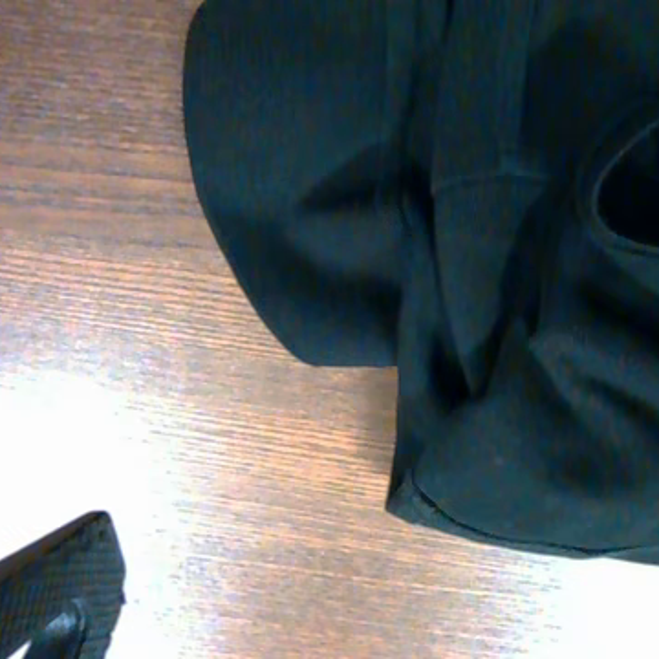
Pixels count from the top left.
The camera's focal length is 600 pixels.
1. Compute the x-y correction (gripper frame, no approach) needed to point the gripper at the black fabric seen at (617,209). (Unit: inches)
right 2.0 in; up 1.4 in
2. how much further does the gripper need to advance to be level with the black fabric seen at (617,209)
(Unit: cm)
7.1 cm
